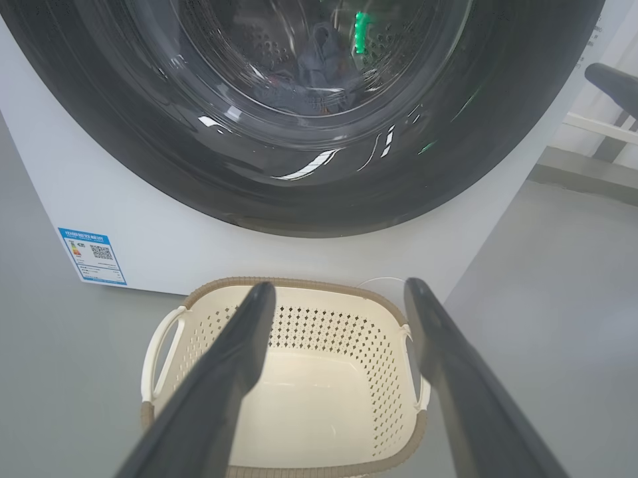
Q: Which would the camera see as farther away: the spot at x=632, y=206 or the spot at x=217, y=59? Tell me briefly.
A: The spot at x=632, y=206 sits farther back.
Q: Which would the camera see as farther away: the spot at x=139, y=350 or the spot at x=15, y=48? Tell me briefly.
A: The spot at x=139, y=350 sits farther back.
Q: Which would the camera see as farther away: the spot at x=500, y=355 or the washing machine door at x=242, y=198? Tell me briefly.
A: The spot at x=500, y=355 sits farther back.
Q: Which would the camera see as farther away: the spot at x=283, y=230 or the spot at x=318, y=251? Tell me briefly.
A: The spot at x=318, y=251 sits farther back.
